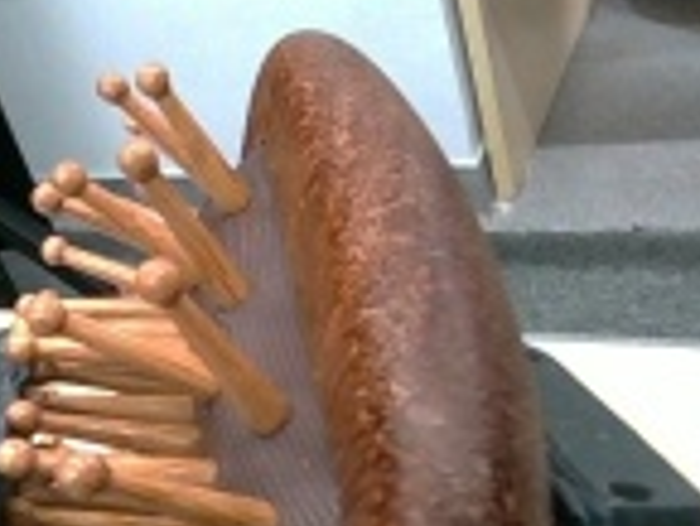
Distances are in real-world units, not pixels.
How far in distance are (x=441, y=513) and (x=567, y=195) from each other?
59.41 inches

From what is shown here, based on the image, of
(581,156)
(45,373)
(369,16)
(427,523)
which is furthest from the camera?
(581,156)

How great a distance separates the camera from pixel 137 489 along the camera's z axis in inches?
3.36

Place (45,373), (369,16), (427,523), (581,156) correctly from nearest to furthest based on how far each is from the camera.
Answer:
(427,523), (45,373), (369,16), (581,156)

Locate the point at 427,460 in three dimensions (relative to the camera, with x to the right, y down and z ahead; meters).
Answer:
(0.005, 0.013, 0.070)

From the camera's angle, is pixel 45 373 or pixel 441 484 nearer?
pixel 441 484

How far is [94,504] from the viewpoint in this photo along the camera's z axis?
8.6 cm

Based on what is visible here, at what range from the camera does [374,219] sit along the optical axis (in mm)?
81

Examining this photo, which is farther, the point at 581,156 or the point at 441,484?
the point at 581,156

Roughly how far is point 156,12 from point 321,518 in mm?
1480

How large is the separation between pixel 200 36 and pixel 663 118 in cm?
67.3

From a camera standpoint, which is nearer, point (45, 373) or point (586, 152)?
point (45, 373)

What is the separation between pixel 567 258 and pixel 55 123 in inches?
32.13

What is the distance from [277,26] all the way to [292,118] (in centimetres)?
138.7

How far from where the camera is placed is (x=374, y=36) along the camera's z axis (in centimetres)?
142.3

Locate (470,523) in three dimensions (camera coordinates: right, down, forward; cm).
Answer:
(0.7, 1.7, 6.9)

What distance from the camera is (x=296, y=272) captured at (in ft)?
0.284

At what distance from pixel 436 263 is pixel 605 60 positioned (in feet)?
5.889

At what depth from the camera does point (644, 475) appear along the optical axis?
8.7 cm

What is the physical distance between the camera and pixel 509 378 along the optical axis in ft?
0.249

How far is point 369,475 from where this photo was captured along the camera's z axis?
0.234 feet

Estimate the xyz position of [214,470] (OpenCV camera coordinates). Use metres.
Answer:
(-0.012, 0.019, 0.093)

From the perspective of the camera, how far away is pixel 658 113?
1.648m
